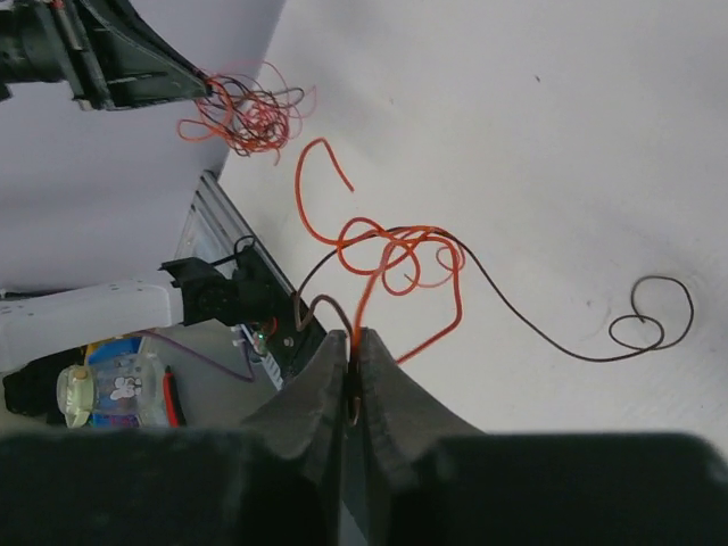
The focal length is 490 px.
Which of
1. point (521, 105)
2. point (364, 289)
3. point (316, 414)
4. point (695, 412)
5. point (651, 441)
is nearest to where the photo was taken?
point (651, 441)

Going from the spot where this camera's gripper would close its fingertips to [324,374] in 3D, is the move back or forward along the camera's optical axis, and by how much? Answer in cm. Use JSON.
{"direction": "back", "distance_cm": 4.6}

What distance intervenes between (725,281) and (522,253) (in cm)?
14.8

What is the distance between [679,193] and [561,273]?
0.101 metres

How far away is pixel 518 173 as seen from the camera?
1.436 feet

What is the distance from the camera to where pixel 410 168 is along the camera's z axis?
0.529 m

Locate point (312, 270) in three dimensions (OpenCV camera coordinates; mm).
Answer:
(-68, -4, 641)

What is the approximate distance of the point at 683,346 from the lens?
0.343 m

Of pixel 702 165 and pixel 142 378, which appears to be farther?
pixel 142 378

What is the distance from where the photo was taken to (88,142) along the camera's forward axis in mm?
747

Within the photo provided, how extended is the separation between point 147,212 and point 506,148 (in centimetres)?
67.1

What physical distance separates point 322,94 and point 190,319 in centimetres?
33.4

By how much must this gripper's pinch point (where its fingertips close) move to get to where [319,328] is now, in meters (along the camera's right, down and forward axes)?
(-0.054, 0.051, 0.476)

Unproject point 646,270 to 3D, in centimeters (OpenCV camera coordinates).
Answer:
(20.7, -0.2, 36.1)

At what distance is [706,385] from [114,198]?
0.847 m

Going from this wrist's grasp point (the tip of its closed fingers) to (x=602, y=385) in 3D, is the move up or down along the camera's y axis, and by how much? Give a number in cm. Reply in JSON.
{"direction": "down", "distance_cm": 6.7}

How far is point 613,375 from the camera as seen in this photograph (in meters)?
0.373

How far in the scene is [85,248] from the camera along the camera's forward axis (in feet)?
2.814

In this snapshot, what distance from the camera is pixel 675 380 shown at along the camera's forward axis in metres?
0.344

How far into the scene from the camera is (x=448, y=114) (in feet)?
1.623

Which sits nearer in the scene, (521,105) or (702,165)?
(702,165)

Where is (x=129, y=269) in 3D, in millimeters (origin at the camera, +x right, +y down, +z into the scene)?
(-449, -7, 930)

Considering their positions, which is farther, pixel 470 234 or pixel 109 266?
pixel 109 266

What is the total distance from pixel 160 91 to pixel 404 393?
410 mm

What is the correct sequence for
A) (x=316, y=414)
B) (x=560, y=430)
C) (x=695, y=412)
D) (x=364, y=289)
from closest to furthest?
(x=316, y=414) < (x=695, y=412) < (x=560, y=430) < (x=364, y=289)

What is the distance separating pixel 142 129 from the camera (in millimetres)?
777

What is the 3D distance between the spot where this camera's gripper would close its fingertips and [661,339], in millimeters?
298
